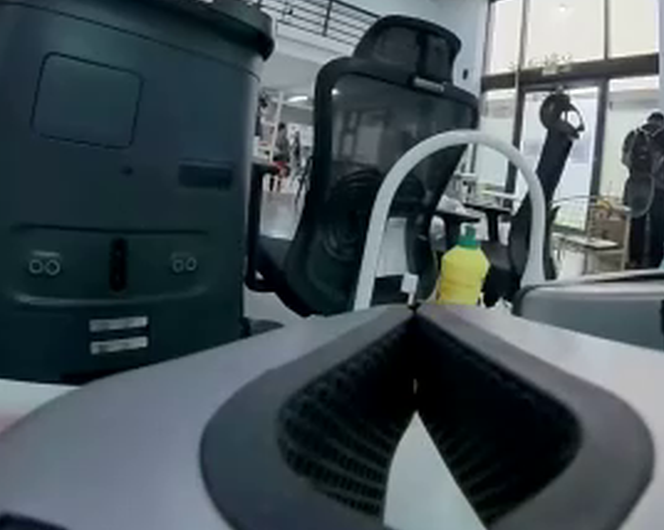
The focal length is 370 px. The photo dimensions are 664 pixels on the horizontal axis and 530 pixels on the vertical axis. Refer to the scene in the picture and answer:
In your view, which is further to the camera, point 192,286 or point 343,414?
point 192,286

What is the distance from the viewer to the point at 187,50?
0.56m

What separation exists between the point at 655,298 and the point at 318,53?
240.70 inches

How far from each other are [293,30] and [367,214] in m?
5.29

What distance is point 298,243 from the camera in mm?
949

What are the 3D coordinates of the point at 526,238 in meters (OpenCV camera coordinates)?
(0.678, -0.061, 1.221)

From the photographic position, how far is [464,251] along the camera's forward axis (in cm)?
44.7

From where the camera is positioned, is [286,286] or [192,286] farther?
[286,286]

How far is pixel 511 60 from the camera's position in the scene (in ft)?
15.75

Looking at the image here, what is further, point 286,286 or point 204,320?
point 286,286

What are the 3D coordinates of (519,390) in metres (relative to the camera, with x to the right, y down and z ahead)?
(0.036, 0.028, 0.073)

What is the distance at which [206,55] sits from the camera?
58.2 cm

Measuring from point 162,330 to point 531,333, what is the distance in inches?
27.77

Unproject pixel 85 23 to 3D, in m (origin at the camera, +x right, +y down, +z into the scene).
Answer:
(-0.389, -0.319, 0.446)

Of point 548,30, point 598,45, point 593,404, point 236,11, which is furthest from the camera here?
point 548,30

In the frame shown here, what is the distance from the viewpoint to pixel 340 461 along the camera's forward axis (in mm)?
94

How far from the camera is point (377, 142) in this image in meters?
0.85

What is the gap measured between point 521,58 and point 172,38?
19.247 ft

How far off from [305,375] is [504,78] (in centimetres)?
628.8

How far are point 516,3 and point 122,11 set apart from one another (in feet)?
20.91

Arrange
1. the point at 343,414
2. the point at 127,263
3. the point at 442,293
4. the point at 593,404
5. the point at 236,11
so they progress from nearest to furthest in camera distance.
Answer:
the point at 593,404 < the point at 343,414 < the point at 442,293 < the point at 236,11 < the point at 127,263

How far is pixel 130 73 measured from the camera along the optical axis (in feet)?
1.69

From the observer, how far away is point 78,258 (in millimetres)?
565
